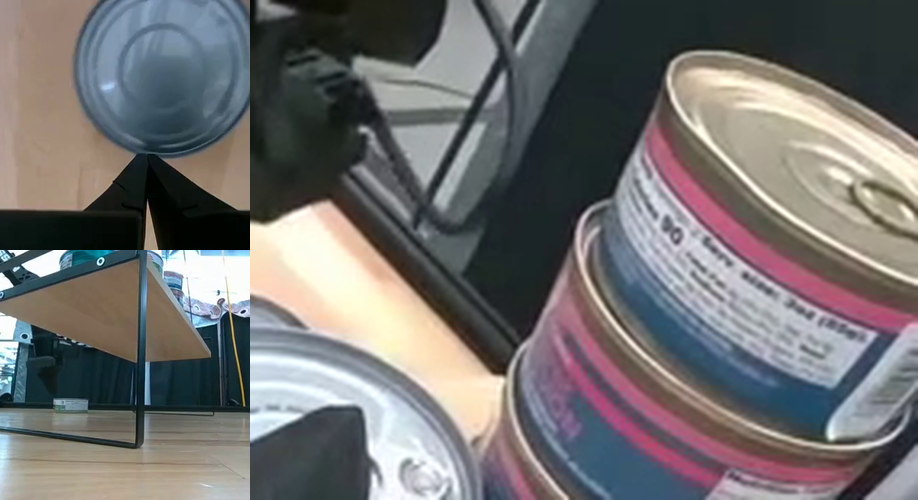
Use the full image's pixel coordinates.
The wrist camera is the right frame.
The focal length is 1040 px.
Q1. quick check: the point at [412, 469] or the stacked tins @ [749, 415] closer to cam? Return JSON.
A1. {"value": "stacked tins @ [749, 415]"}

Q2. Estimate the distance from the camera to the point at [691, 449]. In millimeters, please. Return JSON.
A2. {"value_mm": 208}

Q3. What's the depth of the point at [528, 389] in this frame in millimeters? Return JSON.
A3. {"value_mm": 235}

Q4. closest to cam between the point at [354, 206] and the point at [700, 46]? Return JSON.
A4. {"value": "point at [354, 206]"}

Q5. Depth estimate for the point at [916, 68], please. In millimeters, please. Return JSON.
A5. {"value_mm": 1311}

